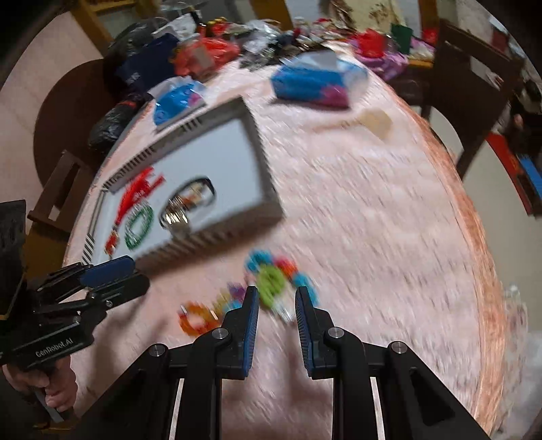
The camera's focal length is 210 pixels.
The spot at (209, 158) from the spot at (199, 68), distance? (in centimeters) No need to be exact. 50 centimeters.
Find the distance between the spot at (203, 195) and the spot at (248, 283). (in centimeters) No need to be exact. 13 centimeters.
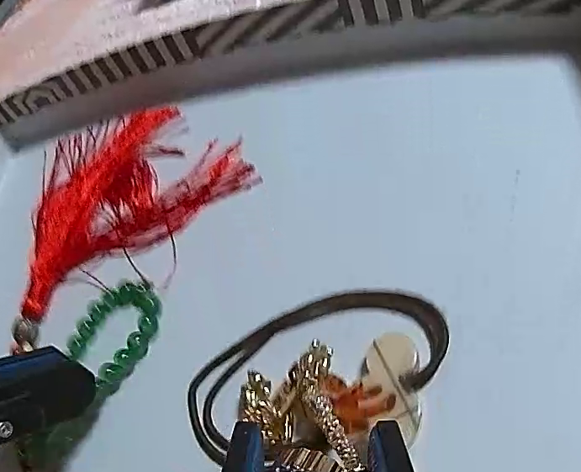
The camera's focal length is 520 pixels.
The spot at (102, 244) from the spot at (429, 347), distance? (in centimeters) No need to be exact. 14 centimeters.
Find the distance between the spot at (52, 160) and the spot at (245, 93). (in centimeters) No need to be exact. 12 centimeters.
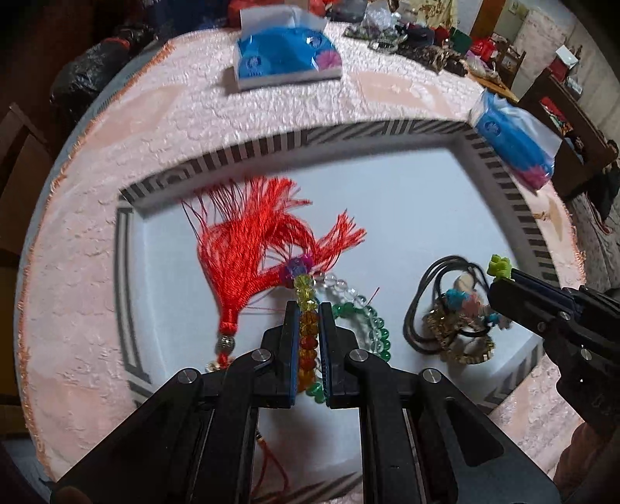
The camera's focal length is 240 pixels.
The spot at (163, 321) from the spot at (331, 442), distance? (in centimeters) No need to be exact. 14 centimeters.
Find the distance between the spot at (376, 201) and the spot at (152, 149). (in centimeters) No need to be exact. 23 centimeters.
